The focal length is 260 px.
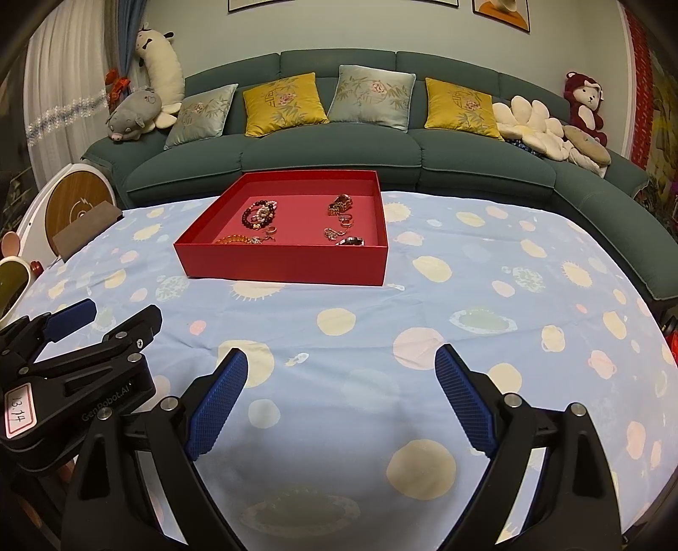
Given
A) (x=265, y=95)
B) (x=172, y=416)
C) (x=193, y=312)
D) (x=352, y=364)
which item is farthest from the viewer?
(x=265, y=95)

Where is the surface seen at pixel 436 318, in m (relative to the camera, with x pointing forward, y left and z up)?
(0.234, -0.092, -0.041)

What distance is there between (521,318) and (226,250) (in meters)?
0.320

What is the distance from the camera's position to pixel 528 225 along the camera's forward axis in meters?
0.378

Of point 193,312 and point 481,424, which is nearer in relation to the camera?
point 481,424

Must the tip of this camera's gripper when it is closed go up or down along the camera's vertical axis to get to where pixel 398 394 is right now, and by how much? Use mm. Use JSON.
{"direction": "down", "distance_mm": 53}

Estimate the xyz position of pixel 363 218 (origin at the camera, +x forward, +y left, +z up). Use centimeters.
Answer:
(38.4, -3.6, 8.5)

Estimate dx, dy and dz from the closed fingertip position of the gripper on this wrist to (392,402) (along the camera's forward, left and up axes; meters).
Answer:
(0.045, -0.038, -0.057)

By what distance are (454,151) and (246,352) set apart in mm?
1009

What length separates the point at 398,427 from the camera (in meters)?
0.158

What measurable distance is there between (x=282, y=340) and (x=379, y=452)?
0.408ft

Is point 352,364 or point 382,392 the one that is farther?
point 352,364

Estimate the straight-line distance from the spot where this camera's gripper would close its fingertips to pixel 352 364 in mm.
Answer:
81

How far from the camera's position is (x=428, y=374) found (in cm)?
19.0

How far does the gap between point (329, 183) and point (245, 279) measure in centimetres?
24.6

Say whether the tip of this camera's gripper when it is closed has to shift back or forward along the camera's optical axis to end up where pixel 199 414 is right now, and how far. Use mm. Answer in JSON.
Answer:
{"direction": "back", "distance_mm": 64}

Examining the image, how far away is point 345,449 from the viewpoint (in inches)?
5.80

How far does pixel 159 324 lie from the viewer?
13.6 cm

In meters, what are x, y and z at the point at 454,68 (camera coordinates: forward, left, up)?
(1.104, -0.704, 1.265)

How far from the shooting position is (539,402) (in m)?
0.153

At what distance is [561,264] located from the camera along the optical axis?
0.293m

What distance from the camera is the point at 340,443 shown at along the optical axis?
0.151m

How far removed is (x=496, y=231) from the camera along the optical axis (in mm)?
358

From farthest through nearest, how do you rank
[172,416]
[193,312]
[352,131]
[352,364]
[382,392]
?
[352,131]
[193,312]
[352,364]
[382,392]
[172,416]

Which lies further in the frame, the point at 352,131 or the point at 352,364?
the point at 352,131

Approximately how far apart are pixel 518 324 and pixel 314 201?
0.358 meters

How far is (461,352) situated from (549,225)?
400 millimetres
